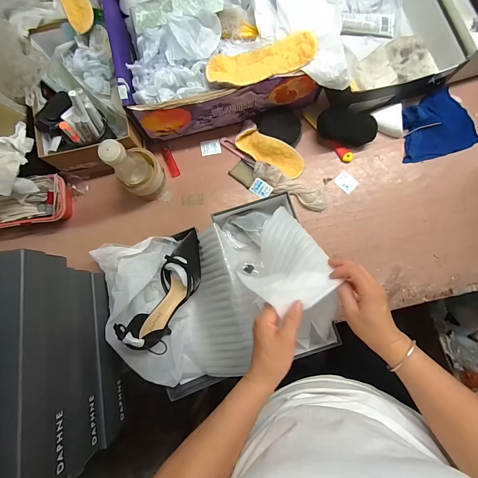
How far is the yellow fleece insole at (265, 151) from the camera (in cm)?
63.7
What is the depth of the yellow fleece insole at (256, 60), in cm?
52.6
